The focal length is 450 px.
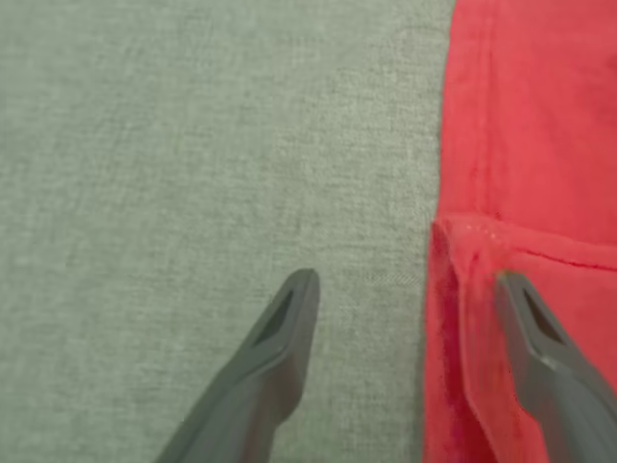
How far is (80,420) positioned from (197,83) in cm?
10.8

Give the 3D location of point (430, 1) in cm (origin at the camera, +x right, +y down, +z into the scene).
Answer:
(5.1, -9.6, 18.7)

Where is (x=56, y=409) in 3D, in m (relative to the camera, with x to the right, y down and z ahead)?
(-0.059, 0.043, 0.113)

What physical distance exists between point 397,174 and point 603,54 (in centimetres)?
10.1

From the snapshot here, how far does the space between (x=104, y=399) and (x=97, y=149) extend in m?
0.08

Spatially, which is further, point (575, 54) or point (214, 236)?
point (575, 54)

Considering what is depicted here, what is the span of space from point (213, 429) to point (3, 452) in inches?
2.77

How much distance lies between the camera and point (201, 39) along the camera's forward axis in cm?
17.4

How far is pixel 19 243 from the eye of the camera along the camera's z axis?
0.13 meters

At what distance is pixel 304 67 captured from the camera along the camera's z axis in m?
0.17

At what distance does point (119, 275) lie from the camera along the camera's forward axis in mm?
128

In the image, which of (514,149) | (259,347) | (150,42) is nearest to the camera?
(259,347)

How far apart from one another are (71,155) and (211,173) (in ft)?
0.14

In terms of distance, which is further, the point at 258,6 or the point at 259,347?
the point at 258,6

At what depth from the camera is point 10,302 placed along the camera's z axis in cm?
12.6

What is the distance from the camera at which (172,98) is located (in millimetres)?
159

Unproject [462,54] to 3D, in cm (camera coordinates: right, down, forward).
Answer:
(5.7, -6.6, 16.3)

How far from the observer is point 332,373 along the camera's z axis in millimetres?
113

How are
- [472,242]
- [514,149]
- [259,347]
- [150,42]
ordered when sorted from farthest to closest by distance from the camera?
[150,42]
[514,149]
[472,242]
[259,347]

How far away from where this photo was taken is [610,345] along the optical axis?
10.6 cm

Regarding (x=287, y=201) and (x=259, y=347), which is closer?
(x=259, y=347)

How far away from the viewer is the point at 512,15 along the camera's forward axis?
173 mm
